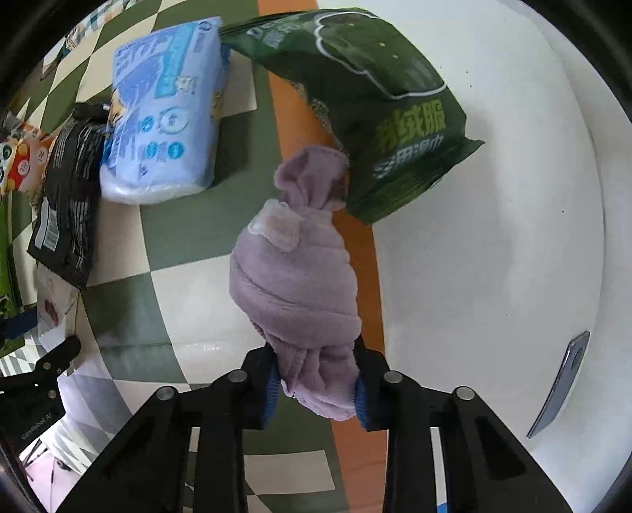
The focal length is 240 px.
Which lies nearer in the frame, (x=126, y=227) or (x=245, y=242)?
(x=245, y=242)

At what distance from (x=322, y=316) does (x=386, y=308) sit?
57 millimetres

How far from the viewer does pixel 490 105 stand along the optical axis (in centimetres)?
11.0

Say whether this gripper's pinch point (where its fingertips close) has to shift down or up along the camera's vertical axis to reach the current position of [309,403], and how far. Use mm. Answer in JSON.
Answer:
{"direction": "down", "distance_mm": 21}

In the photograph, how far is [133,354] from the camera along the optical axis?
12.8 cm

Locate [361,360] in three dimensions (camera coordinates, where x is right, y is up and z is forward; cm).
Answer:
(1.8, -3.6, 9.0)

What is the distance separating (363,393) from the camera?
7.5 cm

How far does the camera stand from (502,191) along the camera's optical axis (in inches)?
4.79

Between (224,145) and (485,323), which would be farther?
(485,323)

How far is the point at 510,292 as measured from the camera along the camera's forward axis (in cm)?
13.4

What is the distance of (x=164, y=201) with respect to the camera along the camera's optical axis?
0.366ft

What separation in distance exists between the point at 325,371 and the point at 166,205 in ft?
0.383

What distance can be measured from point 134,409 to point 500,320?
0.985ft

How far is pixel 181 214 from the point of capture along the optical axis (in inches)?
4.57

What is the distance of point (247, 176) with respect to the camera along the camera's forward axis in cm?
11.8

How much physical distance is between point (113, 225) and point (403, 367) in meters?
0.206

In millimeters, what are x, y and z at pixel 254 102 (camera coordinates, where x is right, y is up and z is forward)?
(-33, 92, 110)

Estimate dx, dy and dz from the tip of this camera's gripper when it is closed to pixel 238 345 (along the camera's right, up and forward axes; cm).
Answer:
(-4.5, -0.8, 0.2)

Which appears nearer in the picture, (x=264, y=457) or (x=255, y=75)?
(x=255, y=75)

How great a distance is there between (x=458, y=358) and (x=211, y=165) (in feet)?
0.635

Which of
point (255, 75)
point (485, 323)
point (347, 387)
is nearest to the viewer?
point (347, 387)

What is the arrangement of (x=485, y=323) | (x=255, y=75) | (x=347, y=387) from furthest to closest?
1. (x=485, y=323)
2. (x=255, y=75)
3. (x=347, y=387)

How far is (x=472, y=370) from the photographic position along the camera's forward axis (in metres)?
0.143

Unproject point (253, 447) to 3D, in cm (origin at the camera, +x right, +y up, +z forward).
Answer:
(-4.9, -14.4, 15.2)

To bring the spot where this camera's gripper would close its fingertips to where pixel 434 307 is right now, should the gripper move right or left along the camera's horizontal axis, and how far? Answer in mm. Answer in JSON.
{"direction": "right", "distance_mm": 70}

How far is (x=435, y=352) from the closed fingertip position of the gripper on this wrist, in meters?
0.080

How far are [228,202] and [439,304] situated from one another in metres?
0.133
